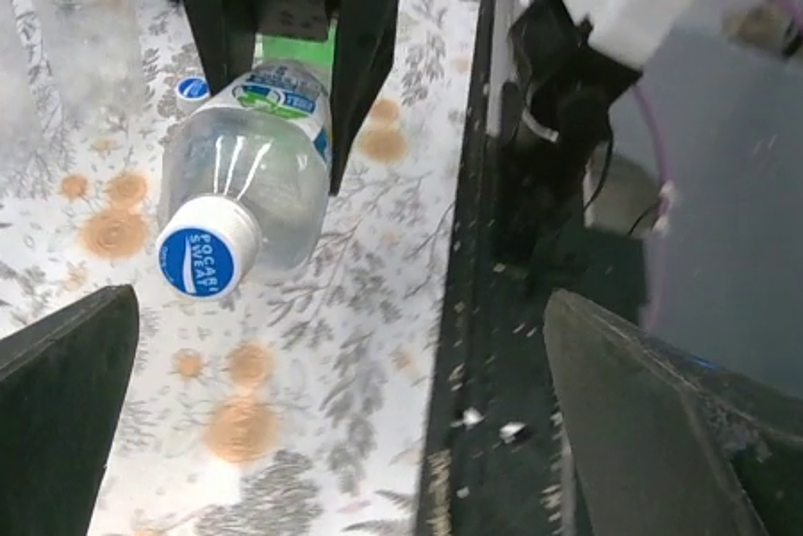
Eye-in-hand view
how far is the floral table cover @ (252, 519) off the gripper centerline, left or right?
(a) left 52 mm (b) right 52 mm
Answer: a
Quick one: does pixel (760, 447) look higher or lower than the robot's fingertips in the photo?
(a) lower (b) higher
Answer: a
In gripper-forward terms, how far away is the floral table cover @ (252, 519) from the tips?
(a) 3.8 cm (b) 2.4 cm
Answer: a
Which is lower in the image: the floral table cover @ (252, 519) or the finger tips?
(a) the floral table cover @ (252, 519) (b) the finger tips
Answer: a
